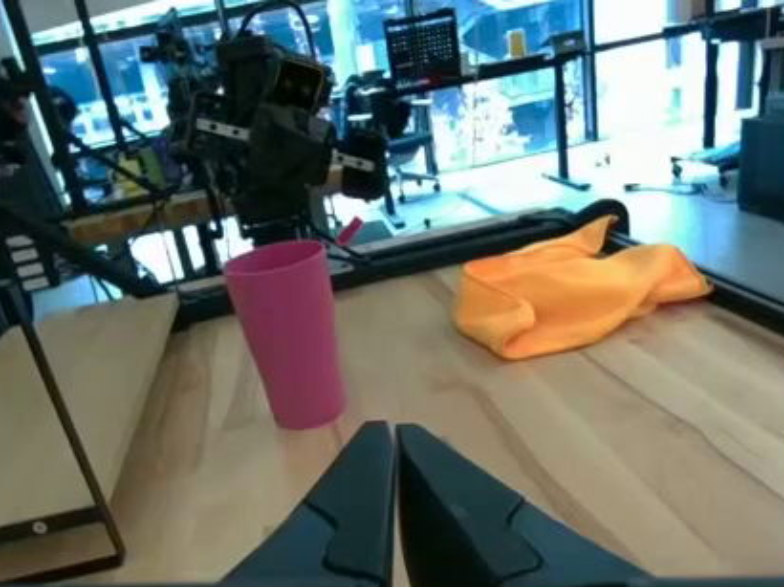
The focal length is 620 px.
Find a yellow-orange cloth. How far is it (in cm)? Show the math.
Position in the image: (551, 297)
Edge pixels: (459, 326), (680, 252)
Span in the image = √((680 − 459)² + (326 − 252)²) = 233 px
Physical span ≈ 22.4 cm
Depth = focal length × physical span ÷ span in the image = 620 × 22.4 ÷ 233 = 59.6 cm
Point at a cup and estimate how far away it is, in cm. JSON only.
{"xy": [280, 283], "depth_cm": 42.7}
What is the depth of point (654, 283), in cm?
55.6
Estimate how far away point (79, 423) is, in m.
0.452
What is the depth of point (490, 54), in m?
4.512
